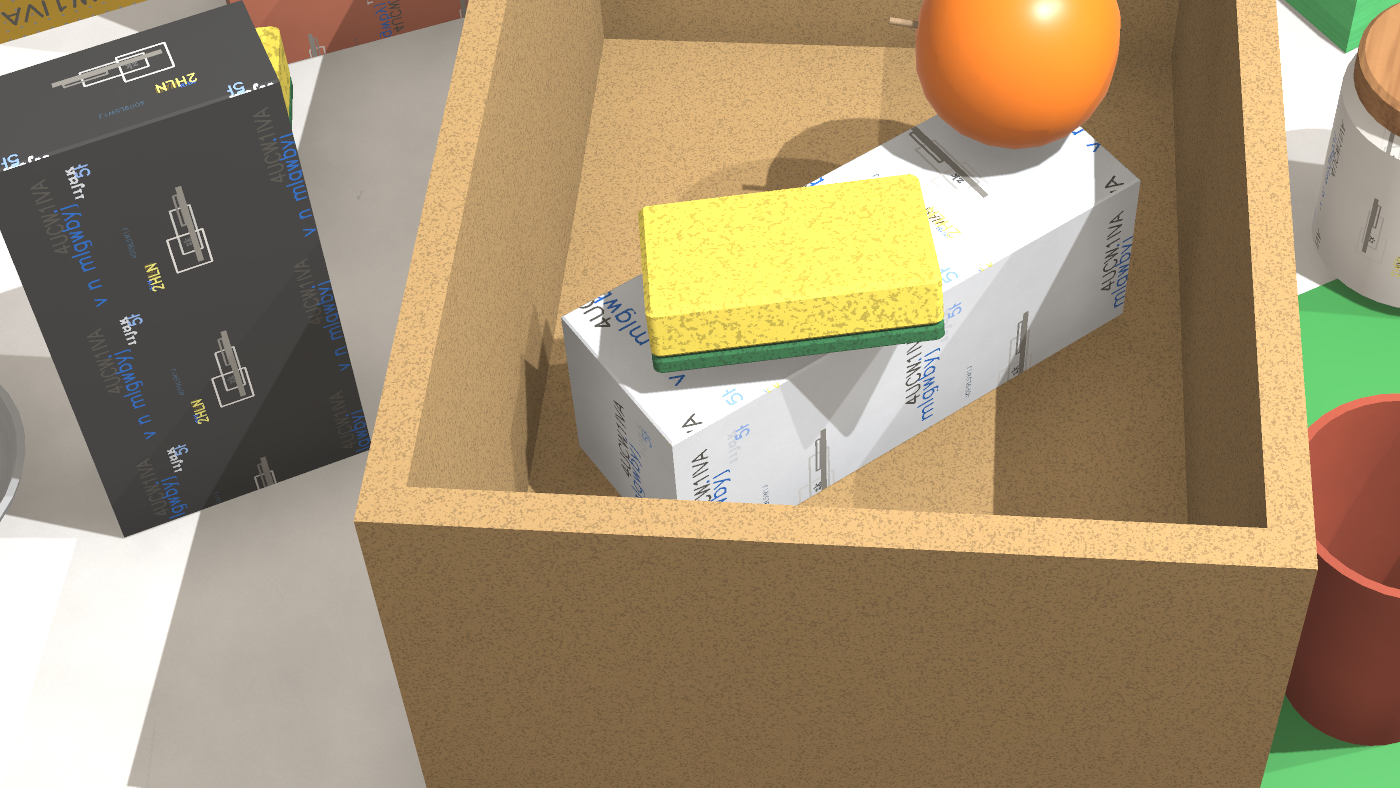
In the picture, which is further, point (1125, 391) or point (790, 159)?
point (790, 159)

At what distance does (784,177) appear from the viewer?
0.97 meters

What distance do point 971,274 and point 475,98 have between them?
185mm

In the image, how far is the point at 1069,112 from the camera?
0.84 metres

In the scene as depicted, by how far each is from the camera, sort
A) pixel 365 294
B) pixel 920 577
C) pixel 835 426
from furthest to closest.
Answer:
pixel 365 294 > pixel 835 426 > pixel 920 577

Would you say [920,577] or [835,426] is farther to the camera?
[835,426]

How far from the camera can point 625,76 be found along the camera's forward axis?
3.329 feet

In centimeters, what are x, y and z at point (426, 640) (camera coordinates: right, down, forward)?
(-8.0, 7.2, 71.9)

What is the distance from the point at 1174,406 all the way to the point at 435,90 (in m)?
0.34

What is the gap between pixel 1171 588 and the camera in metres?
0.66

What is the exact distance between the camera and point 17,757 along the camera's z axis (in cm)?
83.0

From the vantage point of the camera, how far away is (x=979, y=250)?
0.85 m

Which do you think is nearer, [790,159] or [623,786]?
[623,786]

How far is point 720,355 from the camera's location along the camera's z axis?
2.624ft

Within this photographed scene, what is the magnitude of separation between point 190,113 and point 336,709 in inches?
8.40

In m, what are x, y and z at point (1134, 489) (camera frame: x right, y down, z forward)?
(0.154, 0.034, 0.873)

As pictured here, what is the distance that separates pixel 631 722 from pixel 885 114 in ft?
1.12

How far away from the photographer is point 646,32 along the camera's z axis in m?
1.02

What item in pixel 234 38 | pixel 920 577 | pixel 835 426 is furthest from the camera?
pixel 835 426

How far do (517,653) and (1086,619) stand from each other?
0.546 ft

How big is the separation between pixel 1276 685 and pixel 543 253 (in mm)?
328

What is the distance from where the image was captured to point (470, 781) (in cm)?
78.4

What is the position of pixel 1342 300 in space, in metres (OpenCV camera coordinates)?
(0.242, -0.035, 0.926)
